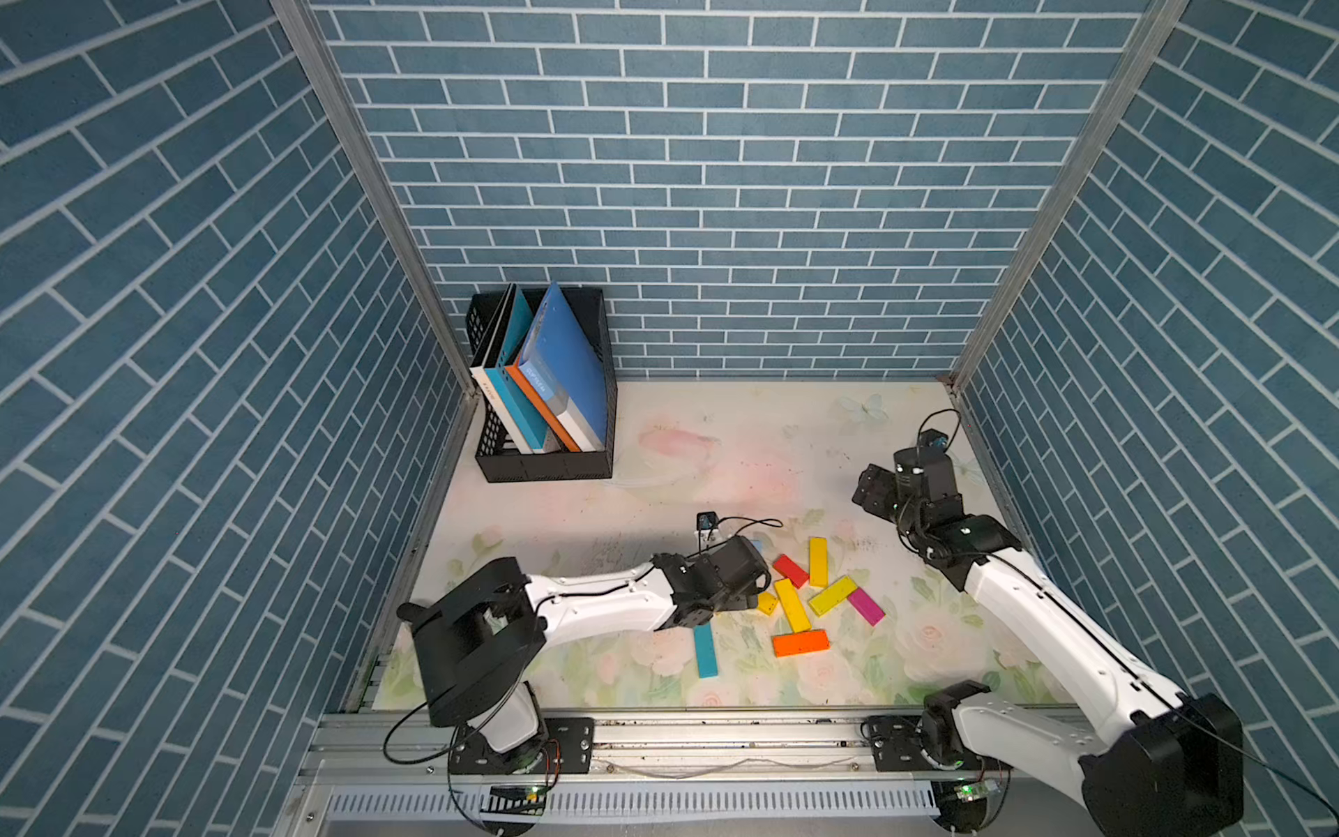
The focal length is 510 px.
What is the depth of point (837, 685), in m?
0.817
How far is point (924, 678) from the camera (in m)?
0.823
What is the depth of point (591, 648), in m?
0.848
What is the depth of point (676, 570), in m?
0.624
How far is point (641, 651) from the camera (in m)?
0.845
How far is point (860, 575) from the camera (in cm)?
93.4
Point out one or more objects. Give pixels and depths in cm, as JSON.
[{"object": "teal book", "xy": [519, 409], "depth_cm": 89.3}, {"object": "orange spine book", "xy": [554, 425], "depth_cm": 94.4}, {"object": "black mesh book basket", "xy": [502, 457], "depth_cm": 110.4}, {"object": "orange block", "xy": [790, 645], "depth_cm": 85.1}, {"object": "white black book", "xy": [511, 428], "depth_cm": 93.3}]
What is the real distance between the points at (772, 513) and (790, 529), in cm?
4.8
